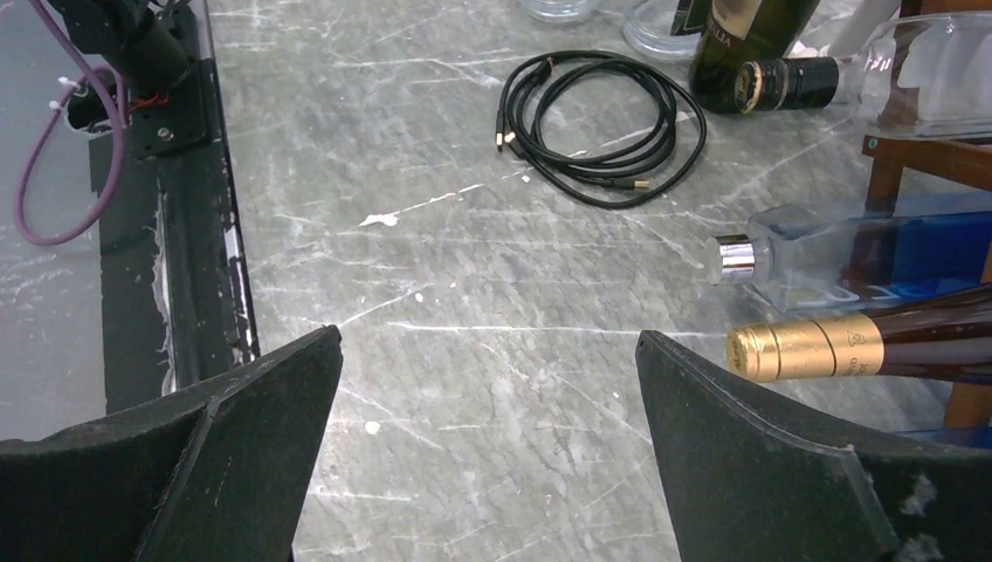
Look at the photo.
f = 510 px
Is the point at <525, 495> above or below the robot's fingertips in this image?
below
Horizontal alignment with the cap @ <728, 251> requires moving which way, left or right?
right
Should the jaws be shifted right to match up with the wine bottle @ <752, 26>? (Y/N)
Y
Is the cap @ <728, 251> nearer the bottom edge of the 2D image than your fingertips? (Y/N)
N
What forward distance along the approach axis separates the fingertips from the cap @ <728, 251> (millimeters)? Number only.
142
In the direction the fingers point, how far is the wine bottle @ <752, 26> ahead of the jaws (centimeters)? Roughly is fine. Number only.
31
